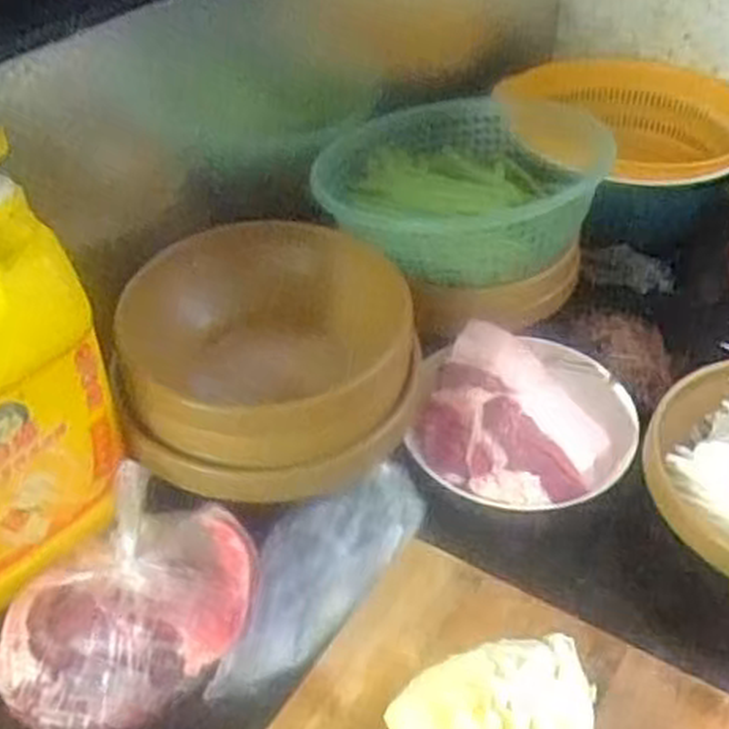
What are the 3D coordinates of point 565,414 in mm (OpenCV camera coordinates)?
(163, 40, 746)

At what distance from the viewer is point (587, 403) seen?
768 mm

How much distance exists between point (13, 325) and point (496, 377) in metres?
0.394

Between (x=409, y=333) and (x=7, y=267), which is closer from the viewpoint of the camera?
(x=7, y=267)

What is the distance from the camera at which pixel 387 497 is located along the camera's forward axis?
2.378ft

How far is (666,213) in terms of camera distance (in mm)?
935

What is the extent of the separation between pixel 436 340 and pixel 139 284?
30.5 cm

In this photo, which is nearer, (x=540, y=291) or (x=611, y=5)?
(x=540, y=291)

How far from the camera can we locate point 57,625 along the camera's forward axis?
61.4 centimetres

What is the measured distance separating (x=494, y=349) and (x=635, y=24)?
524mm

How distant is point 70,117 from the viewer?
78.1 centimetres

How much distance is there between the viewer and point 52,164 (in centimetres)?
78.7

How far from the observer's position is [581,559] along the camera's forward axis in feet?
2.357

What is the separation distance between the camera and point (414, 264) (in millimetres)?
786

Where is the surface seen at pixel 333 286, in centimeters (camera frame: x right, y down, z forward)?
(-2.7, -6.8, 80.4)

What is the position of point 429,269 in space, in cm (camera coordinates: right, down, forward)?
(5.6, -8.2, 78.7)

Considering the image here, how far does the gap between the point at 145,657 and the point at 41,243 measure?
27.6 centimetres

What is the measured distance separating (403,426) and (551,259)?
19.7 centimetres

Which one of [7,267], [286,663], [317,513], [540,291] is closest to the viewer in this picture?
[7,267]

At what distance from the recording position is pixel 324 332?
0.820m

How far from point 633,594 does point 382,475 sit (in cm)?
21.0

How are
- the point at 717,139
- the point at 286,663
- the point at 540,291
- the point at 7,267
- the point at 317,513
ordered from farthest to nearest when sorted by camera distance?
the point at 717,139, the point at 540,291, the point at 317,513, the point at 286,663, the point at 7,267

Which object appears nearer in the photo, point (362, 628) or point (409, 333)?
point (362, 628)
